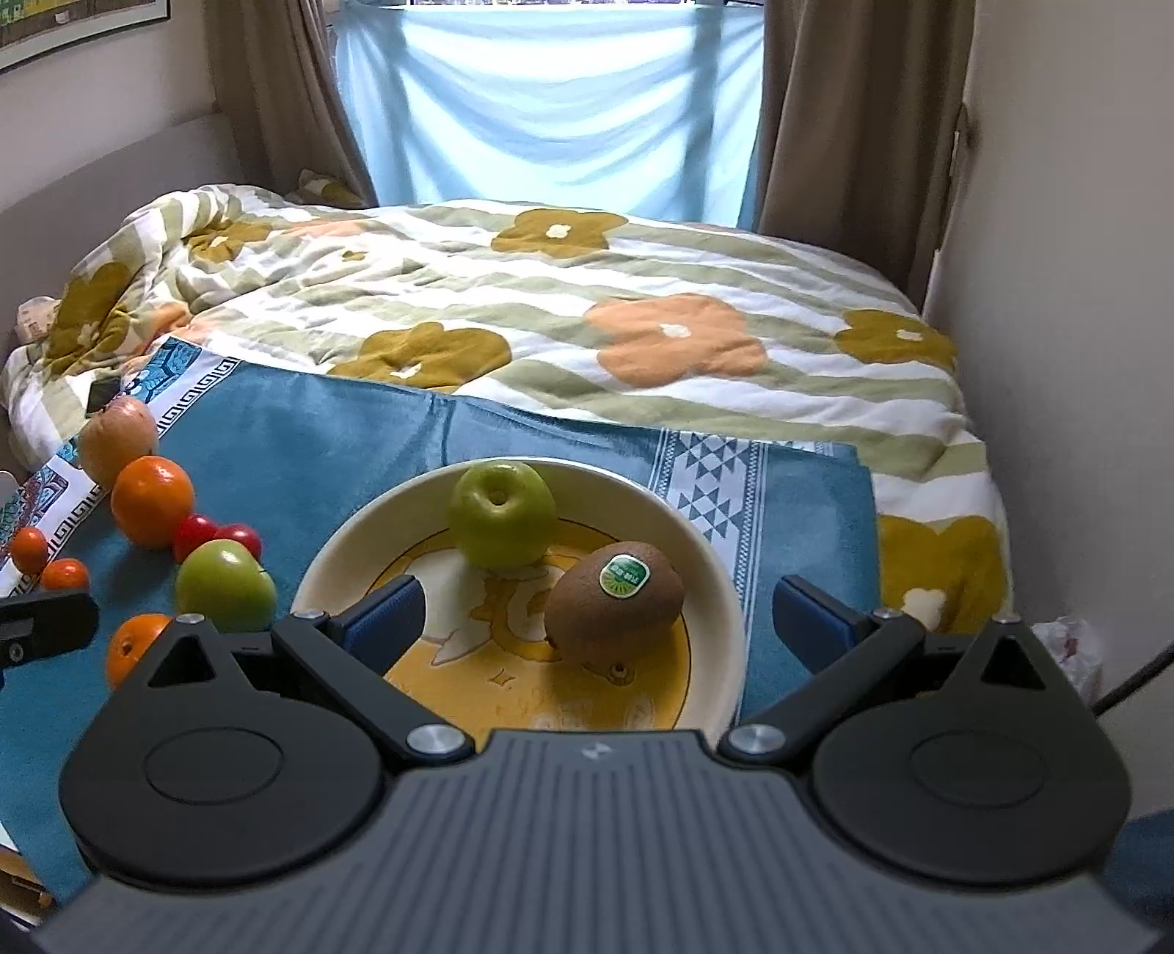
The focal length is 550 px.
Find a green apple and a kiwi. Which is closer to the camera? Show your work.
Green apple: pixel (503, 518), depth: about 25.1 cm
Kiwi: pixel (609, 617), depth: about 22.3 cm
Depths: 22.3 < 25.1
Answer: kiwi
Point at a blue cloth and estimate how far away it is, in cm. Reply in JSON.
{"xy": [629, 111], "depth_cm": 131.7}
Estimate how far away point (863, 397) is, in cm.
71.2
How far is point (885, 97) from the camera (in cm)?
97.2
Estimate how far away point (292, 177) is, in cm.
152.5
